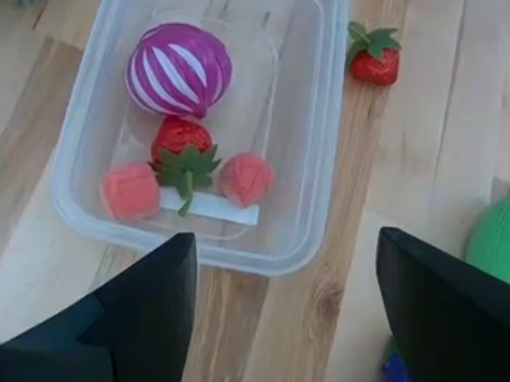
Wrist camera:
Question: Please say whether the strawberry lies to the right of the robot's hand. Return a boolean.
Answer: False

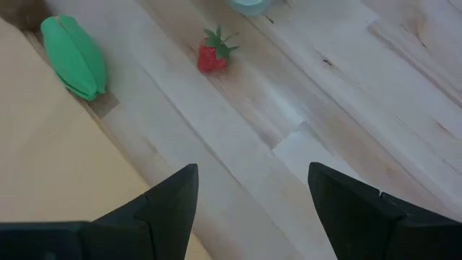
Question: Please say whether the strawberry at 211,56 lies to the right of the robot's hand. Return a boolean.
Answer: False

